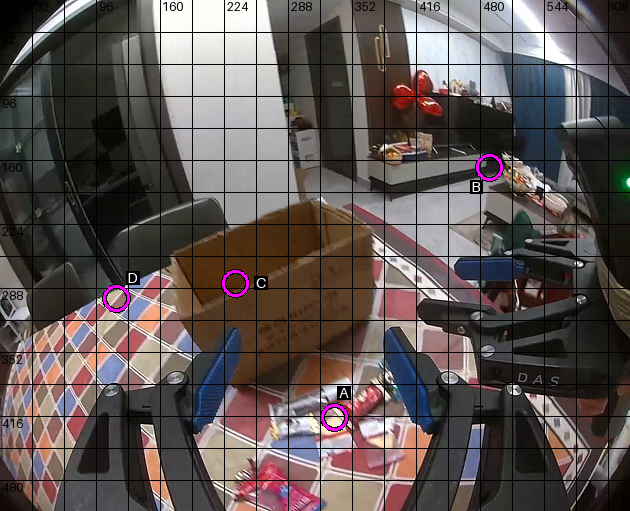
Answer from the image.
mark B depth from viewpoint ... 272.7 centimeters
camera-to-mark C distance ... 37.2 centimeters
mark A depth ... 24.4 centimeters
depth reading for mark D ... 48.0 centimeters
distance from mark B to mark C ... 400.1 centimeters
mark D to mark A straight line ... 59.9 centimeters
